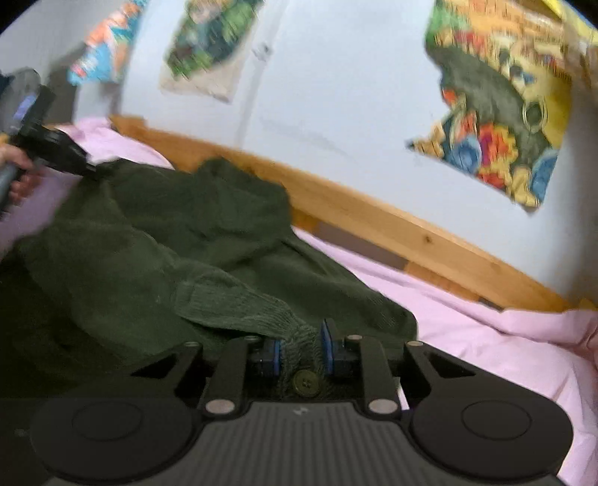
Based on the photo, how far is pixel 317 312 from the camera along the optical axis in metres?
0.309

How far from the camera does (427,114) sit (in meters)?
0.359

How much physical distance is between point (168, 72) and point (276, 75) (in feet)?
1.082

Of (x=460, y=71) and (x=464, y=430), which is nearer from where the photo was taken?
(x=464, y=430)

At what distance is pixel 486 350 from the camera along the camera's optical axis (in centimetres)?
26.8

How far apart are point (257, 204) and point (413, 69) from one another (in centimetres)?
33.5

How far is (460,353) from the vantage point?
270 mm

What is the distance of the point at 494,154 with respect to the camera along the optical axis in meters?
0.333

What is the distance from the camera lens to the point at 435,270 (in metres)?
0.358

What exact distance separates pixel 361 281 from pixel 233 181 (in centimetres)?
25.5

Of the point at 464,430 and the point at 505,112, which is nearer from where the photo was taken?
the point at 464,430

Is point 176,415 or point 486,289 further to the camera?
point 486,289

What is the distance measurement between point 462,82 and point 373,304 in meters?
0.367

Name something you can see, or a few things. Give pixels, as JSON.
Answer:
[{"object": "green shirt", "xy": [168, 239]}]

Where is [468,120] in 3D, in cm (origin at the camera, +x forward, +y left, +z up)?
(33.3, -25.3, 21.9)

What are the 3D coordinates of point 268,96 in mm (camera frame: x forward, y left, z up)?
(452, 67, 310)

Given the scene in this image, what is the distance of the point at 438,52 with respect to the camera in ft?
1.011

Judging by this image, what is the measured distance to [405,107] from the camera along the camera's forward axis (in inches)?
14.52
